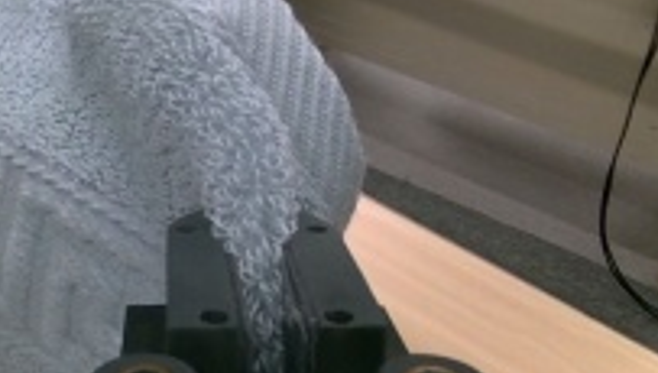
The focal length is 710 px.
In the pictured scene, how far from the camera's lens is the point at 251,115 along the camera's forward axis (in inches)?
5.20

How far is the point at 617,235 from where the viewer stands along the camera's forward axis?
1552mm

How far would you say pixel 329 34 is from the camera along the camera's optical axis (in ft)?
5.30

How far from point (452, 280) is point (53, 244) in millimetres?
383

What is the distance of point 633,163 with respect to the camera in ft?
4.80

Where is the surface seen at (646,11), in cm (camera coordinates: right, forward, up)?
(51.6, 132.2, 28.9)

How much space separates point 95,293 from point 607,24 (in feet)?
4.46

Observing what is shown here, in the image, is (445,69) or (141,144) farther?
(445,69)

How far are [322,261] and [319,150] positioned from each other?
5.5 cm

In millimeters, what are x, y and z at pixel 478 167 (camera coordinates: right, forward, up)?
(309, 1616, 39)

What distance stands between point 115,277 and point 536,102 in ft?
4.69

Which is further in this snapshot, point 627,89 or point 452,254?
point 627,89

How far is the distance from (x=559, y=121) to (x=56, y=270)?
143.9 cm

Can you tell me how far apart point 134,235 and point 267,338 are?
45 millimetres

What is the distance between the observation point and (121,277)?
5.09 inches

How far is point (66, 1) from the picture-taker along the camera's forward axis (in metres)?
0.17

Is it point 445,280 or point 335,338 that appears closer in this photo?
point 335,338

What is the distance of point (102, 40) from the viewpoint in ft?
0.49

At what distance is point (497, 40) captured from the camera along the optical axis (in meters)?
1.46

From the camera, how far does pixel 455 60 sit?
4.966 feet

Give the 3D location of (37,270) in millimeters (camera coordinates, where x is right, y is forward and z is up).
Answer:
(-61, 139, -18)

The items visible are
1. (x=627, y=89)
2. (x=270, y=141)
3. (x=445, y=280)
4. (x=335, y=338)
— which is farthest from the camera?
(x=627, y=89)

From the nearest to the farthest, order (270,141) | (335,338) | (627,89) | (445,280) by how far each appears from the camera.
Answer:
(335,338) → (270,141) → (445,280) → (627,89)
